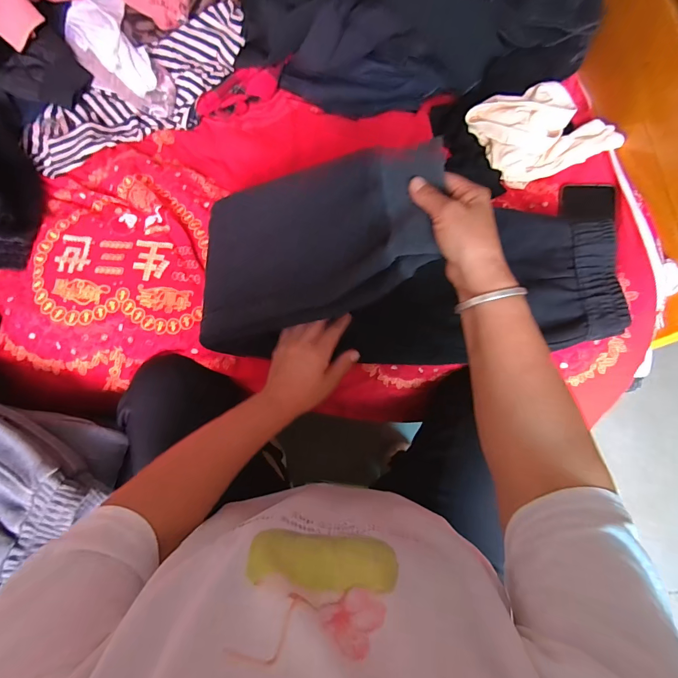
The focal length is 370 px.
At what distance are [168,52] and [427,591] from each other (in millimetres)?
898

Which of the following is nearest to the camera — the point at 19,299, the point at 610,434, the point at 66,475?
the point at 66,475

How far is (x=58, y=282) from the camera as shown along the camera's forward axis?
1.779 feet

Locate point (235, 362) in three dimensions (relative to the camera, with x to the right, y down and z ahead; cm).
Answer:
(-15.1, 3.4, 53.2)

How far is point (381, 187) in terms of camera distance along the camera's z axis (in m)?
0.376

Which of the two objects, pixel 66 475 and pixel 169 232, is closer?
pixel 66 475

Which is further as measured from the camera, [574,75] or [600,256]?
[574,75]

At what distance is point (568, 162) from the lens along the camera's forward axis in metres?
0.578

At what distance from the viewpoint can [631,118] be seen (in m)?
0.566

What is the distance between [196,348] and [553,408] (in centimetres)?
45.0

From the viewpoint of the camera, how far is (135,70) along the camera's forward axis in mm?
677

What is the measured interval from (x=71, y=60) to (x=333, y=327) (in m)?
0.723

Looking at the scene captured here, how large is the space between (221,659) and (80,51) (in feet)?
3.091

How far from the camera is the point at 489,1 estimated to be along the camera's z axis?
24.08 inches

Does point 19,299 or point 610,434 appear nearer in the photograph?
point 19,299

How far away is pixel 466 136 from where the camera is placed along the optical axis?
2.065 feet

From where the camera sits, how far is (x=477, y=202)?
34.1 cm

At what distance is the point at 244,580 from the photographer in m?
0.242

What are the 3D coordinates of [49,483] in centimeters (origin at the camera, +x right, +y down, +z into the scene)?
(-32.4, 16.2, 41.0)

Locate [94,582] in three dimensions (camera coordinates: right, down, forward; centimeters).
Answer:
(-17.8, 17.7, 26.6)

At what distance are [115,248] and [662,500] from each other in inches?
52.94

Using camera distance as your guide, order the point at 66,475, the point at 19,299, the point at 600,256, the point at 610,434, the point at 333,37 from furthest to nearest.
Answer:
1. the point at 610,434
2. the point at 333,37
3. the point at 19,299
4. the point at 600,256
5. the point at 66,475

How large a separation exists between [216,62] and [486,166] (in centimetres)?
52.8
